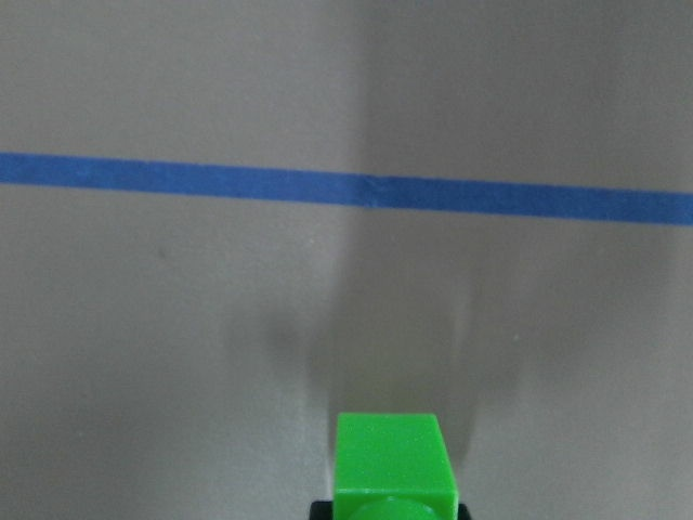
additional distance pixel x=308, y=298 beyond pixel x=413, y=456 - 3.2 cm
distance camera to pixel x=478, y=400 - 17.2 cm
depth of pixel x=160, y=59 - 15.6 cm
camera depth of pixel x=391, y=191 - 16.0 cm
